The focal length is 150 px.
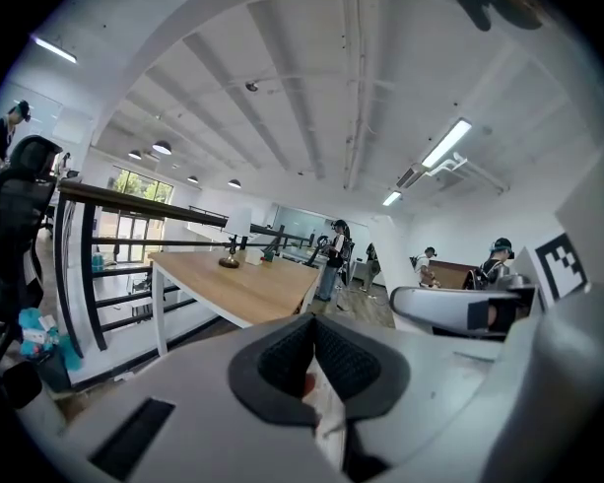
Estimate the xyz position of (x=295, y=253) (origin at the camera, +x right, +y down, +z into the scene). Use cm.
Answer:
(-11.9, 21.3, 255.8)

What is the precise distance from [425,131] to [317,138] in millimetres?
2559

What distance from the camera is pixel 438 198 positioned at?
320.5 cm

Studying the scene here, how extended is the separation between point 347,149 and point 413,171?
1.681 metres

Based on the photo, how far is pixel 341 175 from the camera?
16.261 feet

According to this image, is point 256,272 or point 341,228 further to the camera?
point 341,228

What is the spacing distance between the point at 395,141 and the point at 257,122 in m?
3.591

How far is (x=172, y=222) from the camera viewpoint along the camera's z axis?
195.08 inches

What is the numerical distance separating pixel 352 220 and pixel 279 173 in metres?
3.559

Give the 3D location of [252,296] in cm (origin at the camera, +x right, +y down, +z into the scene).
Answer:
(-21.2, 23.5, 60.5)

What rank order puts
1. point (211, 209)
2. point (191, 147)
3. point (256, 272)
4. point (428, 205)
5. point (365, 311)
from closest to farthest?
point (256, 272) → point (365, 311) → point (428, 205) → point (191, 147) → point (211, 209)

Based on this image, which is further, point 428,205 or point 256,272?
point 428,205

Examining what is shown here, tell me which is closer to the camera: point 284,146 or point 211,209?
point 284,146

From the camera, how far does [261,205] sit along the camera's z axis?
20.025ft

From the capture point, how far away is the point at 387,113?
192.2 cm

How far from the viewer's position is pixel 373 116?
83.29 inches

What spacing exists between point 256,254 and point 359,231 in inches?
191.72

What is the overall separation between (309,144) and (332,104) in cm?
153.2

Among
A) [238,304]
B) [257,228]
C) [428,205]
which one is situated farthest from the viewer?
[428,205]

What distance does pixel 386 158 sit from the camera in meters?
3.113

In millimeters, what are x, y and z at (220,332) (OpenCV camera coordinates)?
(-759, 840, 1159)

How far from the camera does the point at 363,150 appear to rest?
3068 millimetres

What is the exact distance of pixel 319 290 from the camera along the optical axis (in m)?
2.697
